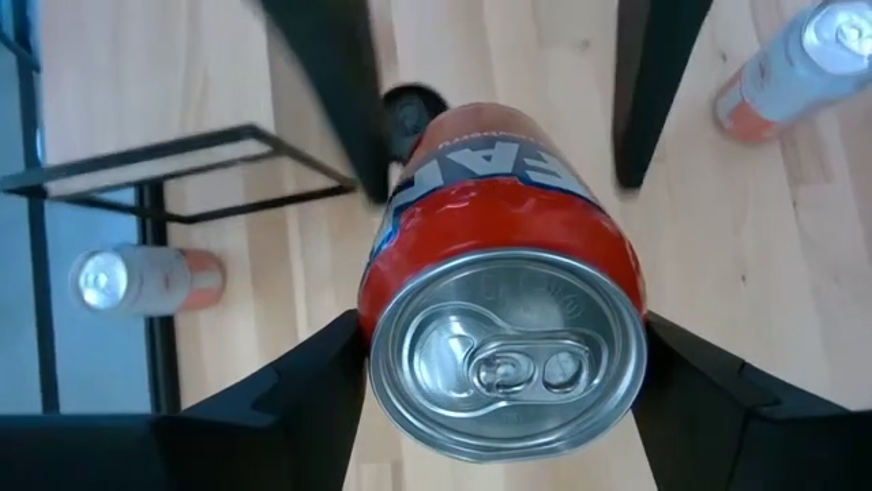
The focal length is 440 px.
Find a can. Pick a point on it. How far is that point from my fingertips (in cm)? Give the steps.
Where the fingertips would meet: pixel (480, 327), depth: about 11.0 cm
Can: pixel (500, 300), depth: about 8.1 cm
Forward = object depth - fingertip depth = 8.1 - 11.0 = -2.9 cm
Right of the fingertips: about 0.1 cm
Down from the fingertips: about -1.0 cm
Total distance = sqrt(forward^2 + right^2 + down^2) = sqrt((-2.9)^2 + 0.1^2 + (-1.0)^2) = 3.1 cm
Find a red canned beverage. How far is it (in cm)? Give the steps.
Pixel: (141, 280)
Edge pixels: (145, 314), (150, 247)
Size in pixels = sqrt((150 - 145)^2 + (314 - 247)^2) = 67 px
Physical size: about 5.8 cm
Depth = focal length * physical size / size in pixels = 440 * 5.8 / 67 = 38.1 cm
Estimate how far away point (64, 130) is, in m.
0.344
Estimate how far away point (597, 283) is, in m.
0.080
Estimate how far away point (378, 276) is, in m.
0.090
